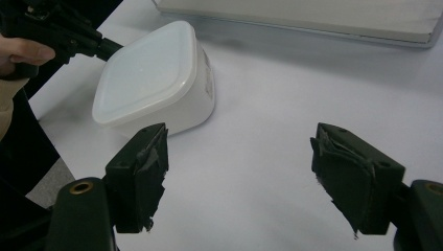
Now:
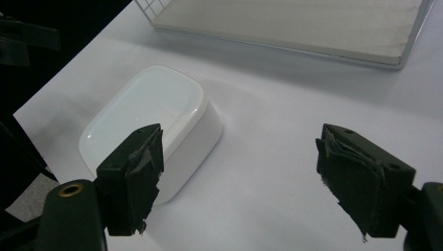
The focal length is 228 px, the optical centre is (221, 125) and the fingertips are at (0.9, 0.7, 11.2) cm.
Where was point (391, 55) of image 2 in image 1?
[420, 32]
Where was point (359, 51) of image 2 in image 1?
[382, 29]
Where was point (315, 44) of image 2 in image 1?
[331, 23]
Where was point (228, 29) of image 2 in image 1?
[237, 10]
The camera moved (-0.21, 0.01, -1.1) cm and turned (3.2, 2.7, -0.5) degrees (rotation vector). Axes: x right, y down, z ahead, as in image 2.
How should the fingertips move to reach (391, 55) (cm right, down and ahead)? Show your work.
Match in image 1: (420, 32)
Lens distortion: small
With the camera's turn undone = (420, 32) rotated by (-3.2, -2.7, 0.5) degrees = (399, 51)
Shift in x = 399 - 391 = 8 px, too small to triangulate
Depth by eye ≈ 20.7 cm
Right of the camera ≈ 15.6 cm
Down from the camera ≈ -6.4 cm
Offset = (right, down, depth) - fingertips = (15.6, -6.4, 20.7) - (0.9, 0.7, 11.2) = (14.7, -7.1, 9.5) cm
Would closing now pinch that exact spot? no
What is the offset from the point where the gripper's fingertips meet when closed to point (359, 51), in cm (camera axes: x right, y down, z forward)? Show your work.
Match in image 1: (382, 29)
Lens distortion: small
With the camera's turn undone = (382, 29) rotated by (-3.2, -2.7, 0.5) degrees = (364, 48)
Shift in x = 364 - 359 = 5 px, too small to triangulate
Depth by eye ≈ 22.2 cm
Right of the camera ≈ 13.7 cm
Down from the camera ≈ -7.2 cm
Offset = (right, down, depth) - fingertips = (13.7, -7.2, 22.2) - (0.9, 0.7, 11.2) = (12.8, -7.9, 11.0) cm
Would closing now pinch that exact spot? no
